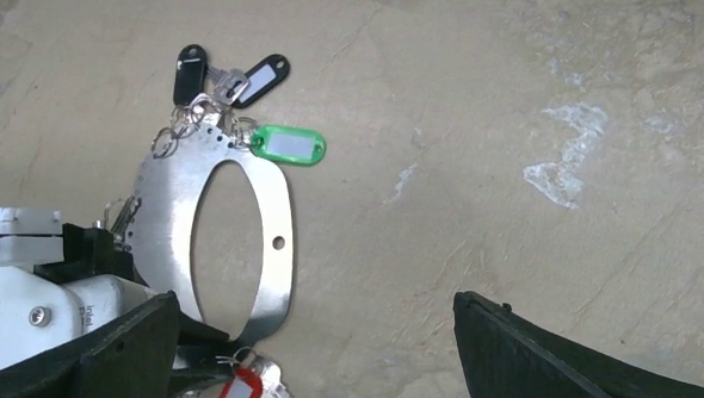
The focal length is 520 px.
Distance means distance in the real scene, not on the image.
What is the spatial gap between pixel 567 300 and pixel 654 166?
3.30 inches

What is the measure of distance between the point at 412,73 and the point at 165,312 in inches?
9.23

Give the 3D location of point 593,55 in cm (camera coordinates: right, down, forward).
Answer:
(13.5, -8.1, 29.8)

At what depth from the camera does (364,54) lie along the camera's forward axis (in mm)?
333

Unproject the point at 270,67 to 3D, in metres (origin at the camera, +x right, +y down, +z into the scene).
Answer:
(-0.055, -0.088, 0.345)

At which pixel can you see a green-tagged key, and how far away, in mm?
(285, 143), 328 mm

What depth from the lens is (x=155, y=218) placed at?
34.0cm

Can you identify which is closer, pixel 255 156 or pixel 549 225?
pixel 549 225

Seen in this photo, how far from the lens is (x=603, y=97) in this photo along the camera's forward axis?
29.1cm

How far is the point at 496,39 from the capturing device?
1.030ft

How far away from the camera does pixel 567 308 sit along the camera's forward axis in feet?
0.884

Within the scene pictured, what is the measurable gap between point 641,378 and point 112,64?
39.5cm

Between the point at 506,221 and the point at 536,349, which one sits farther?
the point at 506,221

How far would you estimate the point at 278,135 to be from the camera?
33.1 centimetres

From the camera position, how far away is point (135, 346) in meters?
0.110

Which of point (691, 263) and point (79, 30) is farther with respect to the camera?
point (79, 30)

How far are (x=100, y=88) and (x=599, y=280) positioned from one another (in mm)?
356

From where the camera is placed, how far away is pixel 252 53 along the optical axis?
0.354m
